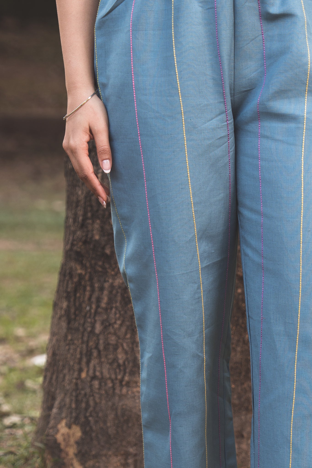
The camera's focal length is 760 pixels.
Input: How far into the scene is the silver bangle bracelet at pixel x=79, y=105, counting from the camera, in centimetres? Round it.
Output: about 107 cm
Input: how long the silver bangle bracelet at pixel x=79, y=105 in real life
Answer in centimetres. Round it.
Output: about 7 cm
